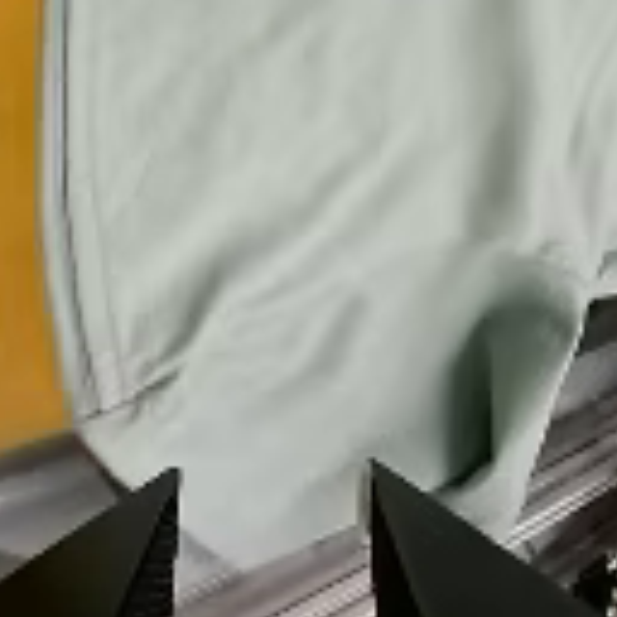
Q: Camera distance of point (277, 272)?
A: 13.2 in
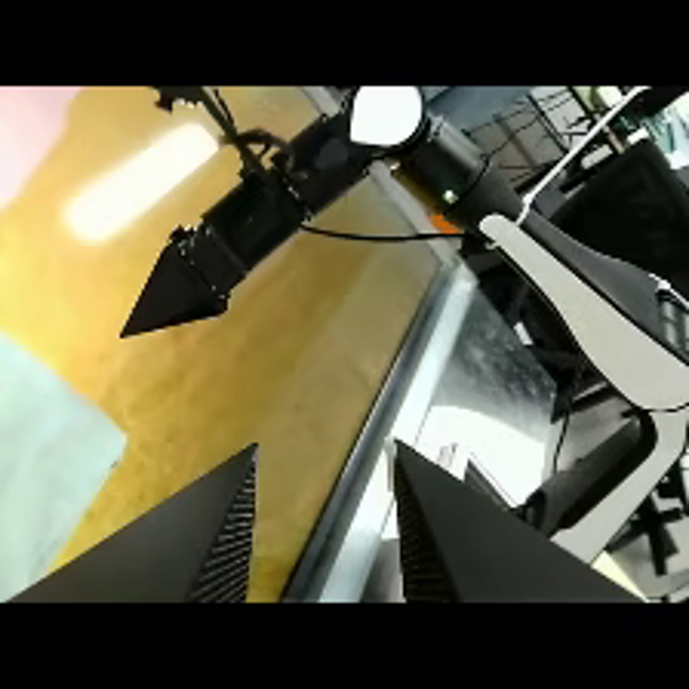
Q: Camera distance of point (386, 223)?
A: 44.0 in
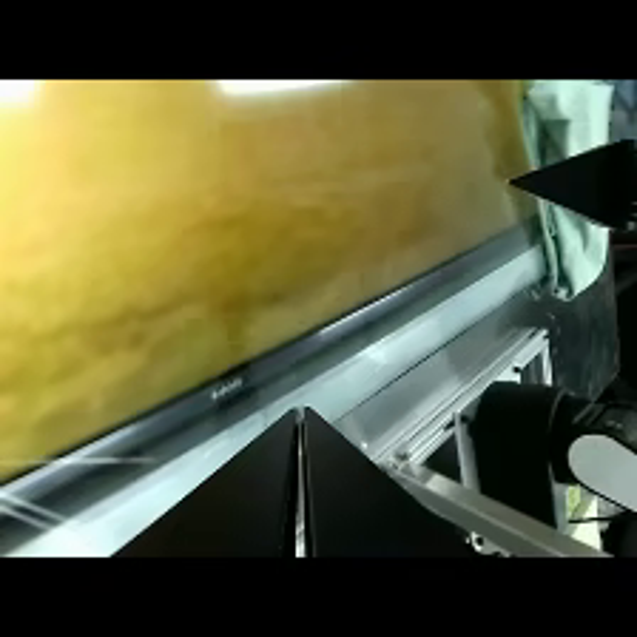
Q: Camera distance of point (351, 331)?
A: 21.9 in
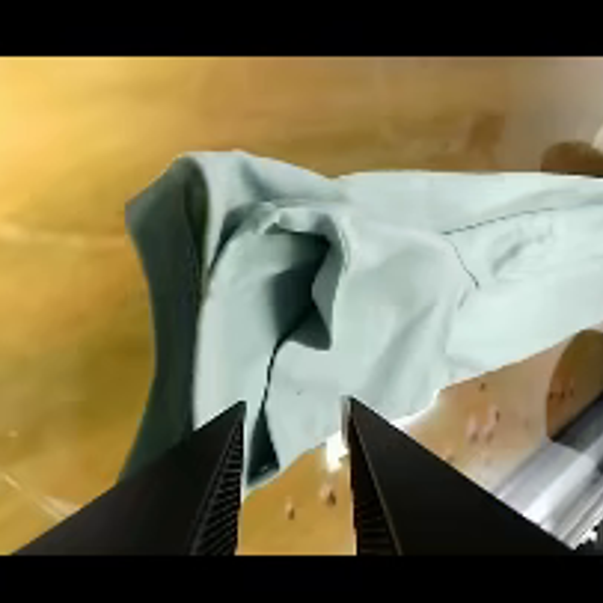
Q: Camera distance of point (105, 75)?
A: 11.9 in
